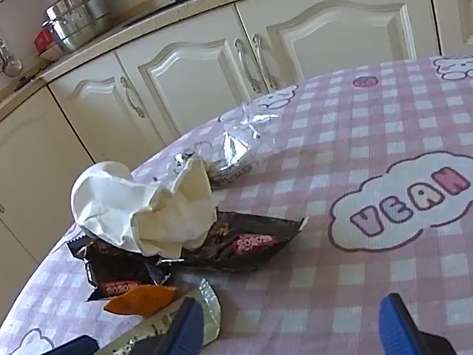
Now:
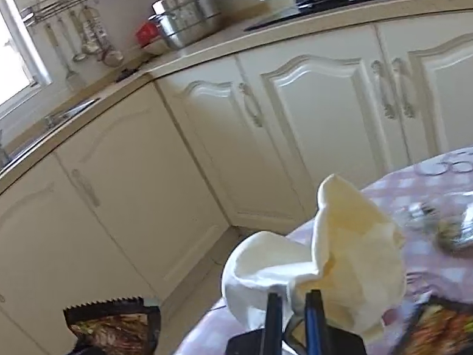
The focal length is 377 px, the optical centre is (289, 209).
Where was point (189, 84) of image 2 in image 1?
[77, 84]
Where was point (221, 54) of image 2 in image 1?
[103, 51]
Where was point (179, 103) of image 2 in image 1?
[70, 104]
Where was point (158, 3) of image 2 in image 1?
[50, 10]
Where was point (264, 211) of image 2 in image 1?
hidden
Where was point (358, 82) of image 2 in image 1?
[224, 62]
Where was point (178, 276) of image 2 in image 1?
hidden
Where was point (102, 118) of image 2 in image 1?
[0, 126]
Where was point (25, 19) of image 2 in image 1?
out of view
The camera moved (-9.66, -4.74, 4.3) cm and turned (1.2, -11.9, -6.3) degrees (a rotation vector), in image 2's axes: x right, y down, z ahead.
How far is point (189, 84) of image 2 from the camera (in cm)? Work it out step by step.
Match in image 1: (77, 84)
Lens distortion: too large to triangulate
Depth ≈ 111.0 cm
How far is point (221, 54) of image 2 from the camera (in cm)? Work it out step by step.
Match in image 1: (103, 51)
Lens distortion: too large to triangulate
Depth ≈ 95.3 cm
